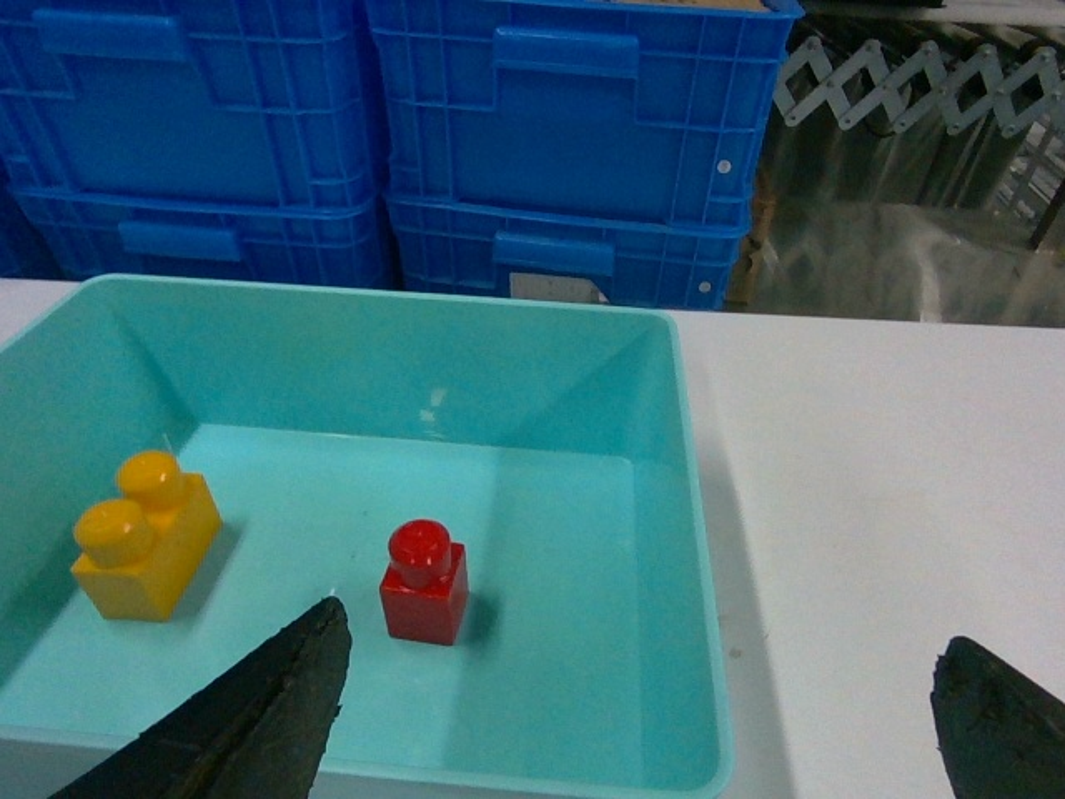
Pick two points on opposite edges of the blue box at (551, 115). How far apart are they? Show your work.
Actual span ≈ 29.3 cm
Edges: (390, 115), (767, 115)
Span in the image = 767 - 390 = 377 px
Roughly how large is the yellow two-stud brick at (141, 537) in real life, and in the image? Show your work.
Actual span ≈ 7.2 cm
Edges: (100, 612), (180, 469)
Span in the image = √((180 - 100)² + (612 - 469)²) = 164 px
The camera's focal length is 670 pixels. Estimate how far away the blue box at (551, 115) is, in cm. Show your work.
Distance = focal length · actual span / span in the image = 670 · 29.3 / 377 = 52.1 cm
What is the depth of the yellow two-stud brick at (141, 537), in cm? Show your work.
Distance = focal length · actual span / span in the image = 670 · 7.2 / 164 = 29.4 cm
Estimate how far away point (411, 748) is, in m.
0.274
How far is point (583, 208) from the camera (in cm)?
55.6
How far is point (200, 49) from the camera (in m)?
0.492
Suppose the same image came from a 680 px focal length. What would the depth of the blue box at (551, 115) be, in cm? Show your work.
Distance = focal length · actual span / span in the image = 680 · 29.3 / 377 = 52.8 cm
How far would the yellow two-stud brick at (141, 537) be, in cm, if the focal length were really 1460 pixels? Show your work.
Distance = focal length · actual span / span in the image = 1460 · 7.2 / 164 = 64.1 cm
